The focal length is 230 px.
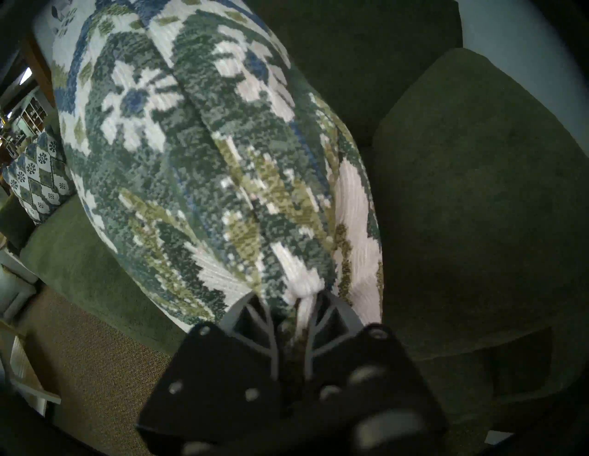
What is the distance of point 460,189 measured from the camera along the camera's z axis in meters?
0.204

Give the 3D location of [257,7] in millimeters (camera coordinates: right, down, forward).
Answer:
(-81, -533, 452)

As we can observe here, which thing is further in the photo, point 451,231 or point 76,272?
point 76,272

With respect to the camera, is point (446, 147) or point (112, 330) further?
point (112, 330)

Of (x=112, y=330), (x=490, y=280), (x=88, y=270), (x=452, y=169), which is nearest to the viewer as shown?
(x=490, y=280)

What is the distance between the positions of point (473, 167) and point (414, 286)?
13.4cm

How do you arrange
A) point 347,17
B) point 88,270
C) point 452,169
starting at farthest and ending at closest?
point 88,270 → point 347,17 → point 452,169

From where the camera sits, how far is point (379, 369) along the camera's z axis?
2.39 inches

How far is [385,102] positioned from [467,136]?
31.6 cm

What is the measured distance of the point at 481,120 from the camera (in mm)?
208

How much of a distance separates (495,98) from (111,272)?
32.62 inches

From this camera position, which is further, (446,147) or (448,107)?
(448,107)

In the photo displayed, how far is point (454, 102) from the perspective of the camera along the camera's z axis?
0.256m

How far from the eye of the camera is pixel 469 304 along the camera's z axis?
16.9cm

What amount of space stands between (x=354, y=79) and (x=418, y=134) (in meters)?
0.266

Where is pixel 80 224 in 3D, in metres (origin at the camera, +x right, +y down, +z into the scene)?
(-0.807, -0.006, 0.738)

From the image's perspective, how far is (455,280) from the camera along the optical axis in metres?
0.181

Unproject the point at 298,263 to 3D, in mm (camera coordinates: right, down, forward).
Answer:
(3, 16, 94)

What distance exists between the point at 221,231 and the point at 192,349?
0.147ft

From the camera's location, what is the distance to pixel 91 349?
1.006 meters

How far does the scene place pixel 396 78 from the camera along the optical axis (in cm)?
44.2

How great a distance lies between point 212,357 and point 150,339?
500 mm

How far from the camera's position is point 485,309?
0.159 m
